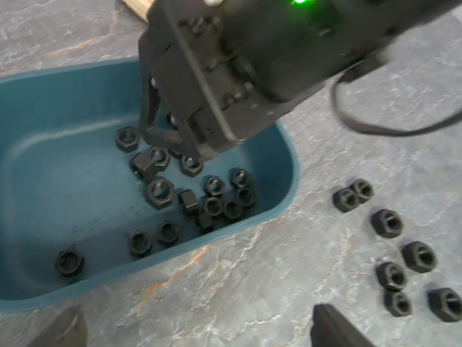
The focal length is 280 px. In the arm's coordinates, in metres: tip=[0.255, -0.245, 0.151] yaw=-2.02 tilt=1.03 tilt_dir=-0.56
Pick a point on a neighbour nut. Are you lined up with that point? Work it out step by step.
Neighbour nut: pixel (126, 138)
Where the gripper would land if it went straight down: (163, 332)
Error right in the picture ≈ -0.046 m
Error up in the picture ≈ 0.157 m
Picture right, in the arm's axes = (cos(yaw), sin(yaw)) = (cos(-2.02), sin(-2.02)) = (-0.434, -0.901)
Picture up, in the arm's axes = (-sin(yaw), cos(yaw)) = (0.901, -0.434)
Move = error right × picture right + error up × picture up = -0.046 × (-0.434, -0.901) + 0.157 × (0.901, -0.434) = (0.161, -0.027) m
Goal = tip + move = (0.255, -0.245) + (0.161, -0.027) = (0.416, -0.272) m
Distance to move = √(0.161² + (-0.027)²) = 0.163 m
Lined up (within 0.02 m)? 0.163 ≥ 0.02, so no
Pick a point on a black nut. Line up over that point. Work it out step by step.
Black nut: pixel (445, 301)
Where the gripper would land if it went straight down: (163, 332)
Error right in the picture ≈ 0.246 m
Error up in the picture ≈ 0.022 m
Picture right, in the arm's axes = (cos(yaw), sin(yaw)) = (cos(-2.02), sin(-2.02)) = (-0.434, -0.901)
Picture up, in the arm's axes = (-sin(yaw), cos(yaw)) = (0.901, -0.434)
Move = error right × picture right + error up × picture up = 0.246 × (-0.434, -0.901) + 0.022 × (0.901, -0.434) = (-0.087, -0.231) m
Goal = tip + move = (0.255, -0.245) + (-0.087, -0.231) = (0.168, -0.476) m
Distance to move = √((-0.087)² + (-0.231)²) = 0.247 m
Lined up before the move (within 0.02 m)? 0.247 ≥ 0.02, so no
